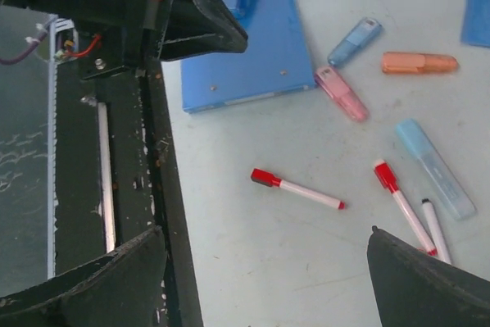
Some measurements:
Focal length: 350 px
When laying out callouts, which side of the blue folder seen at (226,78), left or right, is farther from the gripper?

left

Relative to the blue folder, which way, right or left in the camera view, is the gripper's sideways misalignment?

right

